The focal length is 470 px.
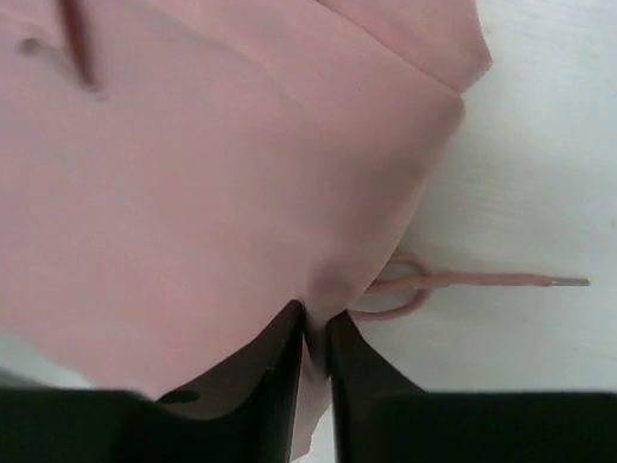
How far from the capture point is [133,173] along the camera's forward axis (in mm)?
236

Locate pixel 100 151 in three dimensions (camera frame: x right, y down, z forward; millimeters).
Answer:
(-104, -40, 240)

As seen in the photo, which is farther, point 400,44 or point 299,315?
point 400,44

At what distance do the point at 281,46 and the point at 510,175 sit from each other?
0.118 m

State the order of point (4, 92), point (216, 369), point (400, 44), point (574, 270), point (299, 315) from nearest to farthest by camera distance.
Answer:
point (216, 369), point (299, 315), point (400, 44), point (574, 270), point (4, 92)

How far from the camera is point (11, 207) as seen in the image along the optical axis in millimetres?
271

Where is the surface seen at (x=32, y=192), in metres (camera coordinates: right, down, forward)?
(-0.151, -0.021, 0.263)

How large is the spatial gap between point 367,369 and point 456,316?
17.3 cm

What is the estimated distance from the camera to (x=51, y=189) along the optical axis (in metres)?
0.258

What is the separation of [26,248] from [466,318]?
0.255 metres

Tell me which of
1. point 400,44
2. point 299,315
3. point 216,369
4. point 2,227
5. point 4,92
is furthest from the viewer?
point 2,227

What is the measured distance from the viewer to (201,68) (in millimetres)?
207

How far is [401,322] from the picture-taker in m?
0.259

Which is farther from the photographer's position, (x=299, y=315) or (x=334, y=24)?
(x=334, y=24)

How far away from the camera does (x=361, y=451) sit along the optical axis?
4.5 cm

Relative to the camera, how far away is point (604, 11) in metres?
0.182

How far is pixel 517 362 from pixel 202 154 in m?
0.198

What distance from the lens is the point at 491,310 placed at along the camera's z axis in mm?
240

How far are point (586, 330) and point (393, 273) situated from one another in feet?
0.340

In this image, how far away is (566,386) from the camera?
24.2 centimetres

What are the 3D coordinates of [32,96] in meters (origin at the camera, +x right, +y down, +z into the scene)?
(-0.138, -0.067, 0.243)

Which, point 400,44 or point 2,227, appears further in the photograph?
point 2,227

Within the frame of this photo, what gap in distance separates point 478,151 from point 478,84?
0.097 ft
